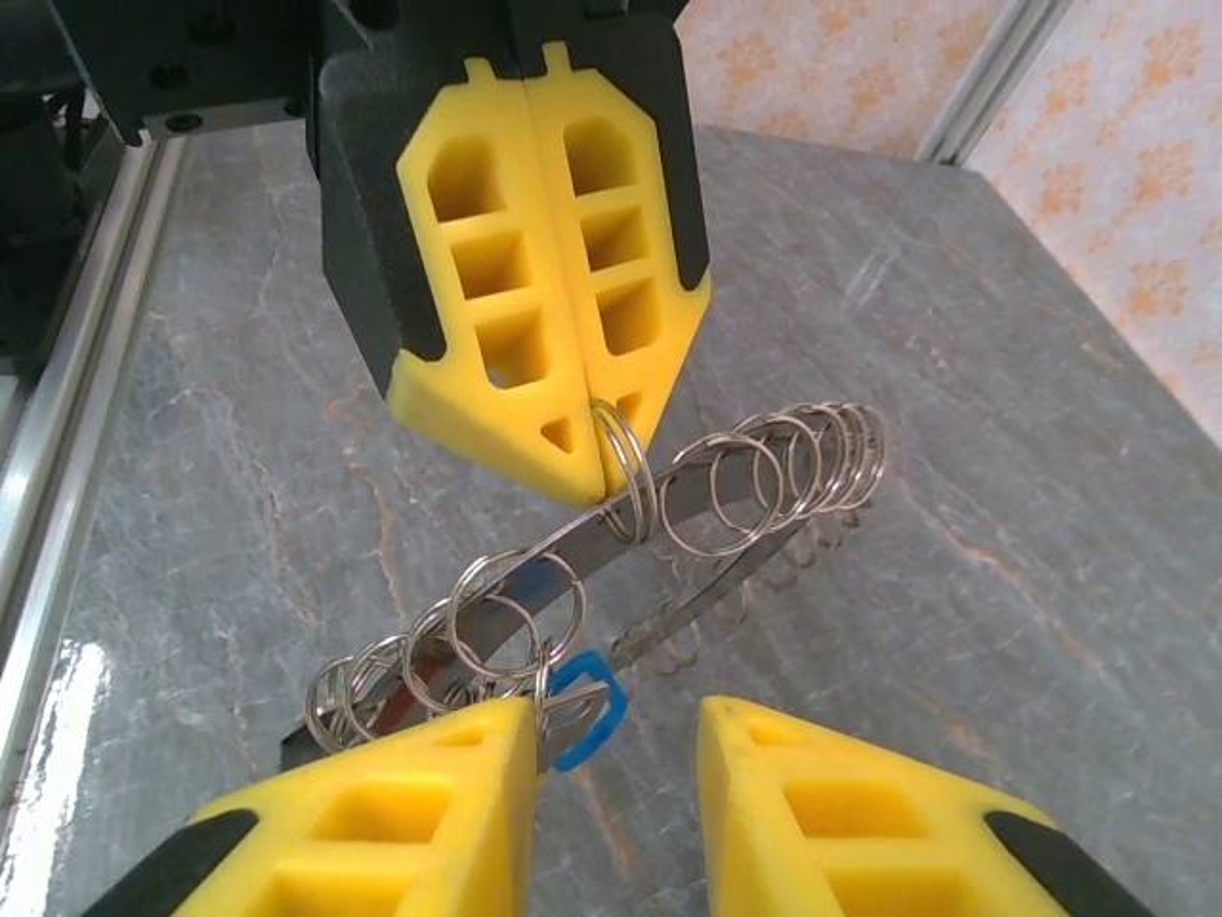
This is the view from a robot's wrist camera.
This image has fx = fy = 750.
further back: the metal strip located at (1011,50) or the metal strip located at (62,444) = the metal strip located at (1011,50)
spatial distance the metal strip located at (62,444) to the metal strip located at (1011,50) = 843 mm
